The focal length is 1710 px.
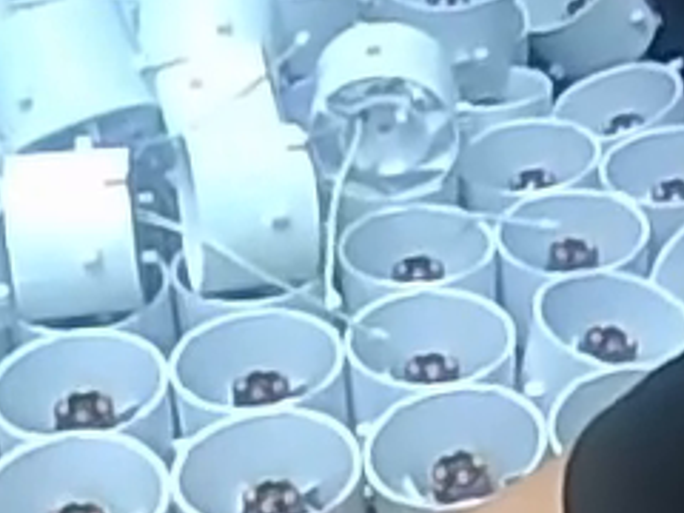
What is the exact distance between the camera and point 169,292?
20.52 inches

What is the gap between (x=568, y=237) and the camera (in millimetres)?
548

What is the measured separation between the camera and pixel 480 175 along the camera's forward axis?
0.578m

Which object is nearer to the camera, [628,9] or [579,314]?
[579,314]

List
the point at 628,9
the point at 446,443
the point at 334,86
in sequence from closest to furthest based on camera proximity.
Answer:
the point at 446,443, the point at 334,86, the point at 628,9

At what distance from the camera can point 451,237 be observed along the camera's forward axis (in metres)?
0.548

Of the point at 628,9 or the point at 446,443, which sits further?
the point at 628,9

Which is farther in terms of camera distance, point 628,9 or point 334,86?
point 628,9

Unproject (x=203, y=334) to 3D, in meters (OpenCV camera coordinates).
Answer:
(-0.040, 0.023, 0.507)

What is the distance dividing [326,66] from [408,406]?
0.422 feet

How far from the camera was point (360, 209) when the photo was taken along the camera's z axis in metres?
0.550

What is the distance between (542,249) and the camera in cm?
54.4

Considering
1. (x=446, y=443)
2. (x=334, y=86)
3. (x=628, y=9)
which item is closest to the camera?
(x=446, y=443)

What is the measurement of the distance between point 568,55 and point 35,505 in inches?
12.31

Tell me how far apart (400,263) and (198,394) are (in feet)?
0.264

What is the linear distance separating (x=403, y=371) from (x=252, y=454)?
5.5 cm

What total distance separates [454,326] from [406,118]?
79mm

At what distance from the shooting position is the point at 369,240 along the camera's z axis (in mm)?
544

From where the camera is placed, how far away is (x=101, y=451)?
0.471 meters

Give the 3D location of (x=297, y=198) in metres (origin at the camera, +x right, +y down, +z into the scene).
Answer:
(-0.013, -0.017, 0.510)

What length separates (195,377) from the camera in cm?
50.5

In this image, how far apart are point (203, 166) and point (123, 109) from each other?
0.030 meters

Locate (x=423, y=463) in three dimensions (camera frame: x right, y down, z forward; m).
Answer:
(0.023, 0.058, 0.480)
